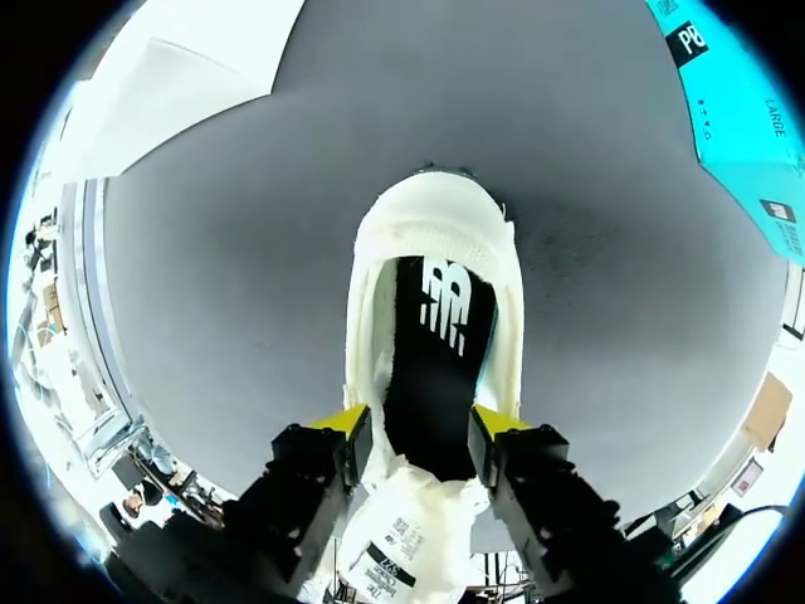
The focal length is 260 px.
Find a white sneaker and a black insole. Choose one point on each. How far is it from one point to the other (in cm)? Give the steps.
White sneaker: pixel (437, 279), depth ≈ 14.3 cm
Black insole: pixel (445, 308), depth ≈ 14.7 cm
Gap across the image ≈ 1.7 cm
Depth gap = 14.7 - 14.3 = 0.4 cm
Straight-line distance = sqrt(gap across the image^2 + depth gap^2) = sqrt(1.7^2 + 0.4^2) = 1.7 cm
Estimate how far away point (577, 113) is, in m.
0.130
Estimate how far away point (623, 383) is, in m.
0.197
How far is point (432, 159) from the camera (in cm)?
15.5
